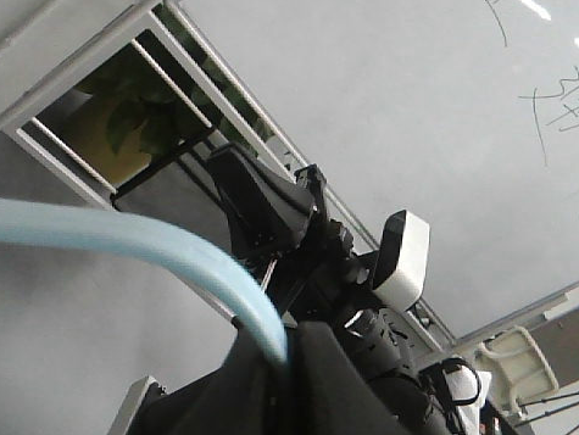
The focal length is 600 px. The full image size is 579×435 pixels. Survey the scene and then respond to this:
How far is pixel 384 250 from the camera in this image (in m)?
0.39

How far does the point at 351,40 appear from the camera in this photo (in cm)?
113.1

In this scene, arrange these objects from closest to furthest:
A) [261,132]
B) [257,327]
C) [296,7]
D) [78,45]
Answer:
[257,327] < [296,7] < [261,132] < [78,45]

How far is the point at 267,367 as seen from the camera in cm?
9.6

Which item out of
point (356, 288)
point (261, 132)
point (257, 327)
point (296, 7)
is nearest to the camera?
point (257, 327)

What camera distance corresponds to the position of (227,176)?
389 mm

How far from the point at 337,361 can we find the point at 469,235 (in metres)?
1.36

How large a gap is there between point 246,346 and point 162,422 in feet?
1.37

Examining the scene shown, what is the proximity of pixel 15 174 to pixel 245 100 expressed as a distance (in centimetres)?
88.0

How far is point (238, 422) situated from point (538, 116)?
1.26 meters

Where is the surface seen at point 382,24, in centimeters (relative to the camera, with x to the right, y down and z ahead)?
(17.2, -35.9, 111.7)

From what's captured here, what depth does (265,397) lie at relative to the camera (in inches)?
3.53

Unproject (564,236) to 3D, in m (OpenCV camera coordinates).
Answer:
(0.635, 0.045, 1.397)

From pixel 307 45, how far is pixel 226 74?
0.549 feet

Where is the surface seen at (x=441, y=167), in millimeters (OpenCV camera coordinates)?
(325, -107, 1283)

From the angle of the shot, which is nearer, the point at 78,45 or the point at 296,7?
the point at 296,7

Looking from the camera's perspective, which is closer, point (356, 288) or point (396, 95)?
point (356, 288)

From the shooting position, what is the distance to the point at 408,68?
1162 mm

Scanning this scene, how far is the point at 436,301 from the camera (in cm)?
151.6

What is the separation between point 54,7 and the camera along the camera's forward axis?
135.9 cm

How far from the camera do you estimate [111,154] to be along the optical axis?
6.185ft

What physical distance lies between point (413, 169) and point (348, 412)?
1.24 m

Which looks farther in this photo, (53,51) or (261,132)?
(53,51)
